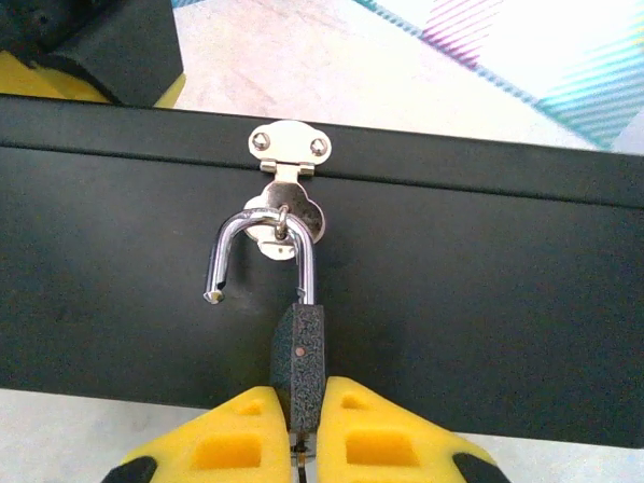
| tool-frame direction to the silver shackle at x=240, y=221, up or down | up |
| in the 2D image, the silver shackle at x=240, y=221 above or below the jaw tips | above |
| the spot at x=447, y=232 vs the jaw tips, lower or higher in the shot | higher |
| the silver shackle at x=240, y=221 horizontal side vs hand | left |
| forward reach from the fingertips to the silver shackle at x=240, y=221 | 0.034 meters |
